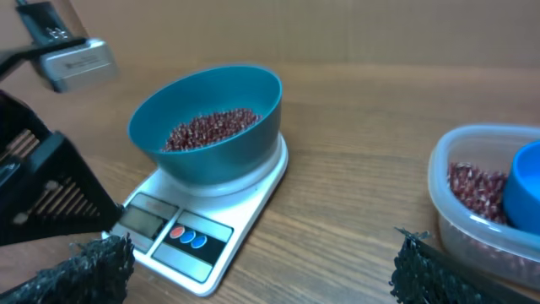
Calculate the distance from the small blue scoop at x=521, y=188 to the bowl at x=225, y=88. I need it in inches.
12.2 in
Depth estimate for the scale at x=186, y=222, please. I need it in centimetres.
27.8 cm
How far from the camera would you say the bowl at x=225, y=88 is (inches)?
14.3 in
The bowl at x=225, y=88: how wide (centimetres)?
15.1 cm
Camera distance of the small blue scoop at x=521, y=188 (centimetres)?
18.9 cm
